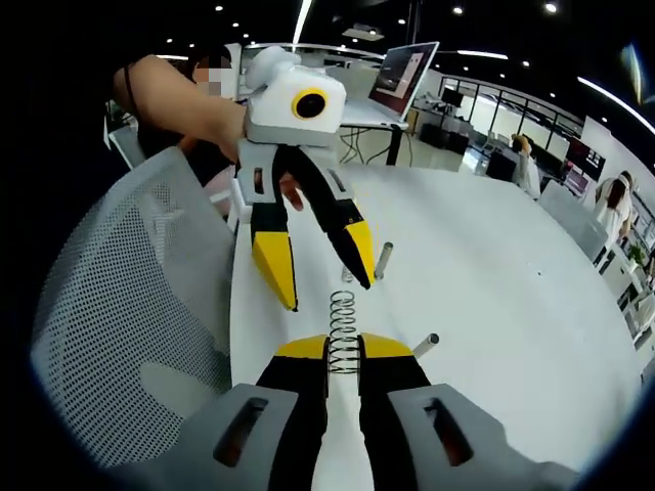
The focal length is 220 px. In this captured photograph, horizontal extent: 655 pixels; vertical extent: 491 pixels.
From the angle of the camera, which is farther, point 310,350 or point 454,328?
point 454,328

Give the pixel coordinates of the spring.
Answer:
[342, 312]

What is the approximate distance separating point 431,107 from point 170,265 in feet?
18.661

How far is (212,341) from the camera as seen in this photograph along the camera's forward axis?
7.62 inches

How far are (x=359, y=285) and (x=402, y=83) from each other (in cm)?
52.5

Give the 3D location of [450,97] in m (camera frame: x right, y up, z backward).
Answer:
(2.501, 3.157, -3.512)

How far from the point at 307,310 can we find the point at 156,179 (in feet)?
0.759

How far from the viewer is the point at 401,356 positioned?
80 millimetres

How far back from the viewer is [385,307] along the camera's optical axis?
9.95 inches

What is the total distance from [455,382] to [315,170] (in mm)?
262

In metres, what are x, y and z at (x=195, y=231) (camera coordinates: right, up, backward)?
(-0.174, 0.012, -0.227)

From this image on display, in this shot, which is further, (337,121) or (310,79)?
(337,121)

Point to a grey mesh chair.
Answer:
[133,306]

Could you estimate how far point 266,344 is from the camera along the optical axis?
19.9 centimetres

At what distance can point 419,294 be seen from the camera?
273mm

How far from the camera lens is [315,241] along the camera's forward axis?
1.079ft

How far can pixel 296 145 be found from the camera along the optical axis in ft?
0.556

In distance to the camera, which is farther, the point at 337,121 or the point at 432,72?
the point at 432,72

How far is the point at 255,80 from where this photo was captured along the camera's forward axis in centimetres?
12.6
